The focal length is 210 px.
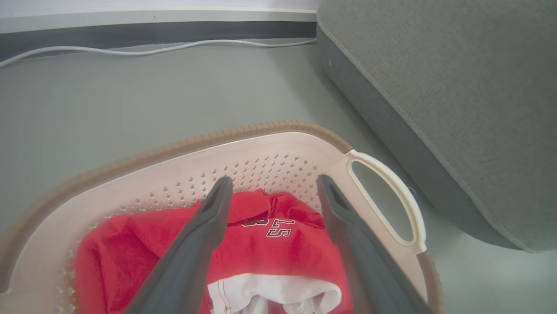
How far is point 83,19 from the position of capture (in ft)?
1.180

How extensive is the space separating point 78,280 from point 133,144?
22.4cm

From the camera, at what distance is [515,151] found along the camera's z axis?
8.97 inches

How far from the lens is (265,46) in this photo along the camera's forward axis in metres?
0.578

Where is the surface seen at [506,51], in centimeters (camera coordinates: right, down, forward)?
(24.9, -12.4, 21.8)

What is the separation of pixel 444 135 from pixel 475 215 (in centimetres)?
11.6

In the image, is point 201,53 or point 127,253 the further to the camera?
point 201,53

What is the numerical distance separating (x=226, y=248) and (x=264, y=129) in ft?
0.448

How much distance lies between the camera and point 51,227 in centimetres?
16.4

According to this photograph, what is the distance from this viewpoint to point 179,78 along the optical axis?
1.444ft

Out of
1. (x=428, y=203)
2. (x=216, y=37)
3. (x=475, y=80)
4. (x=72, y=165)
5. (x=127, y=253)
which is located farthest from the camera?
(x=216, y=37)

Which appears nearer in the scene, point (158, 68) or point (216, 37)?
point (158, 68)

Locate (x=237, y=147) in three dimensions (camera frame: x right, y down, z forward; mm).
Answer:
(-46, -20, 239)

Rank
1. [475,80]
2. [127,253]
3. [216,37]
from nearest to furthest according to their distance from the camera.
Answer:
[127,253], [475,80], [216,37]

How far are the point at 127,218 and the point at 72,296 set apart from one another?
0.078 meters

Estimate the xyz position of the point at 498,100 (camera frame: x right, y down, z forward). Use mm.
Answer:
(248, -73, 230)

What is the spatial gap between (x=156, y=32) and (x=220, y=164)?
1.300 ft

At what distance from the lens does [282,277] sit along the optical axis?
0.219m

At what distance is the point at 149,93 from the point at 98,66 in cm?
11.0

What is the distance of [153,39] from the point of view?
1.488 feet

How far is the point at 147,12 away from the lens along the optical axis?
40.9 centimetres

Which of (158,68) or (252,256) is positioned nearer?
(252,256)

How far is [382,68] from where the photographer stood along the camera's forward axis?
322mm
